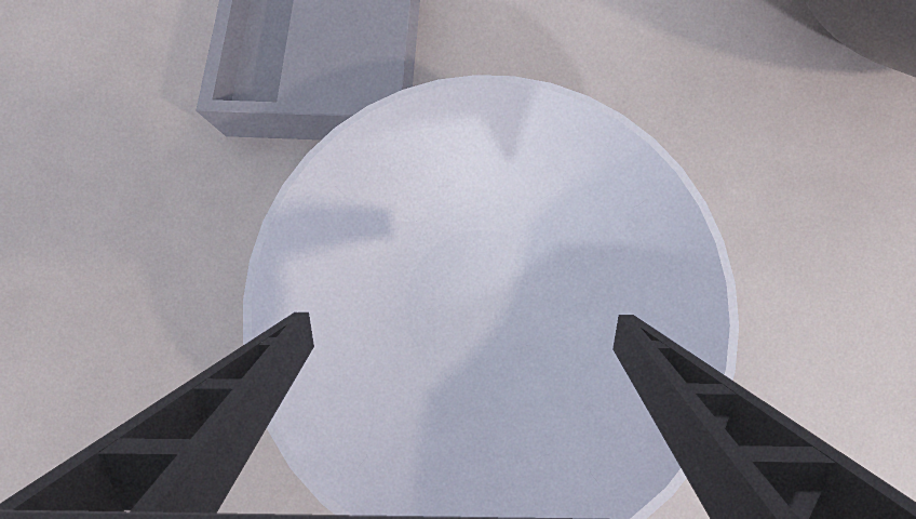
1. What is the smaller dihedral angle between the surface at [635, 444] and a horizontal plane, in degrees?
60 deg
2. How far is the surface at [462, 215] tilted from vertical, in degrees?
80 deg
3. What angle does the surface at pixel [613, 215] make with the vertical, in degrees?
38 deg
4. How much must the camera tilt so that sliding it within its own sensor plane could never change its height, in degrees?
12 deg
